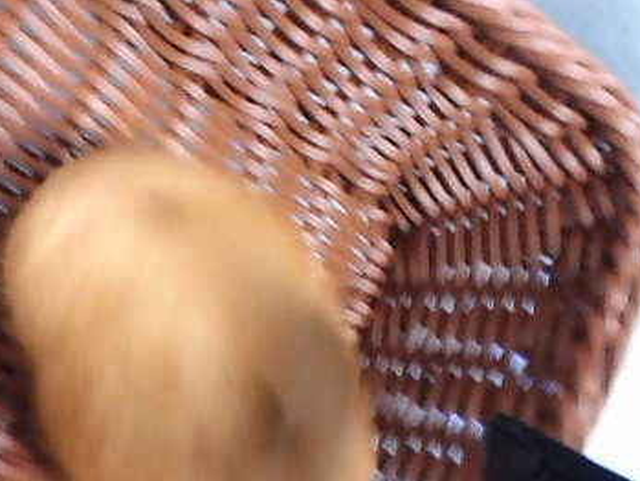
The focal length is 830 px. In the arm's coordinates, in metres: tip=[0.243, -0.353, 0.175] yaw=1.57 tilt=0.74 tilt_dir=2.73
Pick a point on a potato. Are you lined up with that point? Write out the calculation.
Potato: at (191, 380)
Where the gripper would land, going straight down: (113, 476)
Error right in the image ≈ 0.014 m
Error up in the image ≈ 0.020 m
Image right, in the arm's axes = (cos(yaw), sin(yaw)) = (cos(1.57), sin(1.57)) = (0.001, 1.000)
Image up, in the arm's axes = (-sin(yaw), cos(yaw)) = (-1.000, 0.001)
Move = error right · image right + error up · image up = 0.014 · (0.001, 1.000) + 0.020 · (-1.000, 0.001) = (-0.020, 0.014) m
New position = tip + move = (0.243, -0.353) + (-0.020, 0.014) = (0.223, -0.339) m
Distance to move = √((-0.020)² + 0.014²) = 0.024 m
Lined up (within 0.02 m)? 0.024 ≥ 0.02, so no
